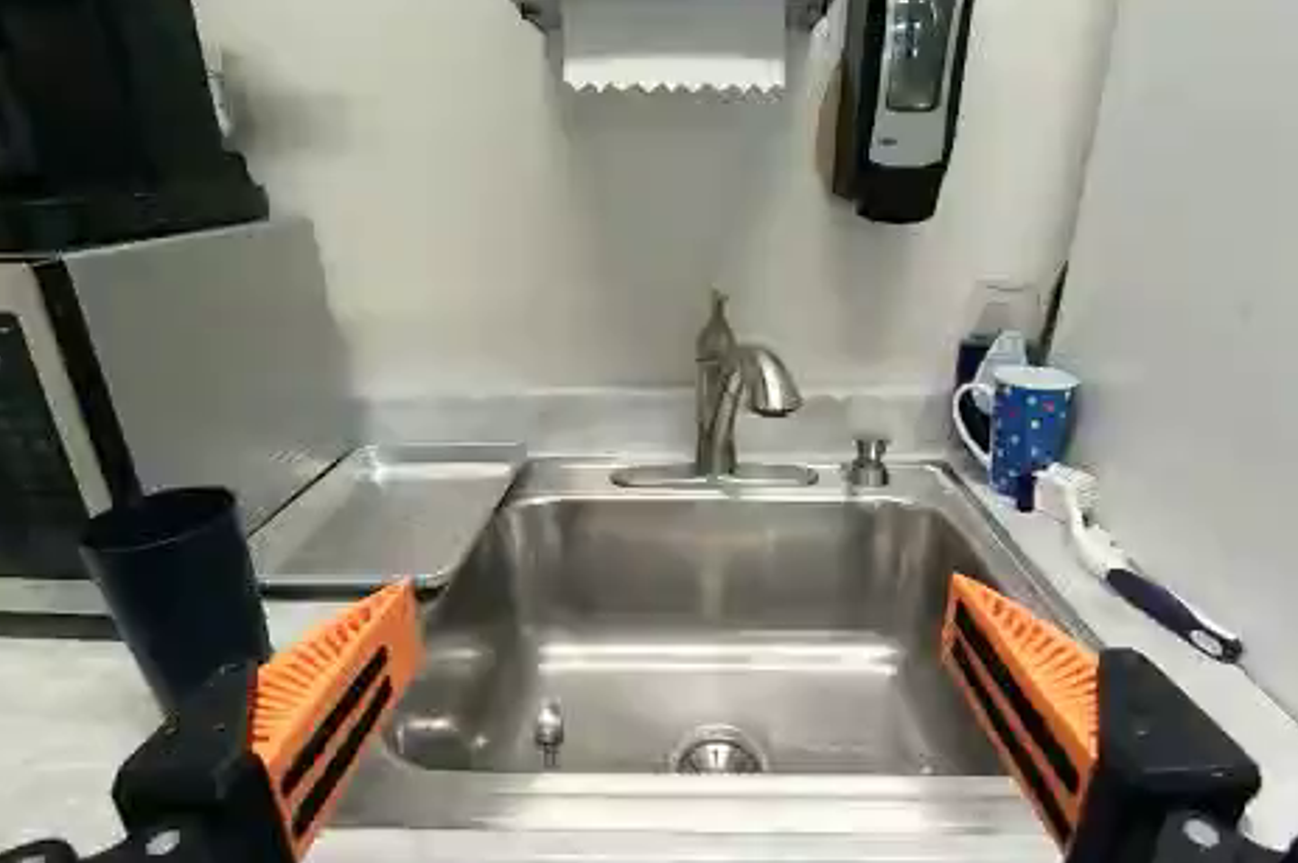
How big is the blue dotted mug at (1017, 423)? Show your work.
Real span ≈ 14.0 cm
Edge pixels: (973, 452), (1077, 385)
Apparent span = sqrt((1077 - 973)^2 + (452 - 385)^2) = 124 px
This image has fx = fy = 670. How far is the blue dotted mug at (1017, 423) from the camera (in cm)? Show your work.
Depth = focal length * real span / apparent span = 670 * 14.0 / 124 = 75.6 cm
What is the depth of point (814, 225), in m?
0.838
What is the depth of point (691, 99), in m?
0.787
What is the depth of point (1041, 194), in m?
0.809
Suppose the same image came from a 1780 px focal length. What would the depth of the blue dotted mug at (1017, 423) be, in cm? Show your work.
Depth = focal length * real span / apparent span = 1780 * 14.0 / 124 = 201.0 cm
